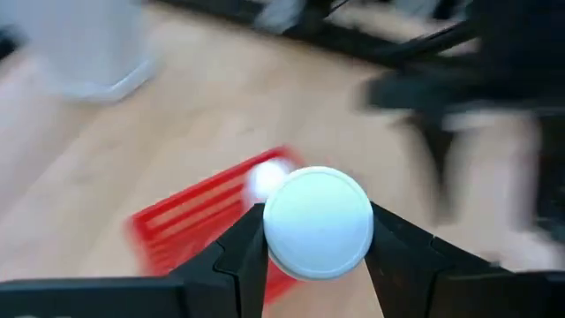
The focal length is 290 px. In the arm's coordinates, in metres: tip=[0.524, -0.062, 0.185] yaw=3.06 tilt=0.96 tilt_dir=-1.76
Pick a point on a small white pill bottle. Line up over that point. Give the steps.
Small white pill bottle: at (319, 220)
Where the gripper would land: (311, 211)
Gap right in the image ≈ -0.001 m
Gap up in the image ≈ -0.010 m
Image right, in the arm's axes = (cos(yaw), sin(yaw)) = (cos(3.06), sin(3.06)) = (-0.997, 0.082)
Image up, in the arm's axes = (-sin(yaw), cos(yaw)) = (-0.082, -0.997)
Move = gap right · image right + gap up · image up = -0.001 · (-0.997, 0.082) + (-0.010) · (-0.082, -0.997) = (0.002, 0.010) m
Target = tip + move = (0.524, -0.062) + (0.002, 0.010) = (0.526, -0.052) m
Length of the move = √(0.002² + 0.010²) = 0.010 m
Already lined up (within 0.02 m)? 0.010 < 0.02, so yes
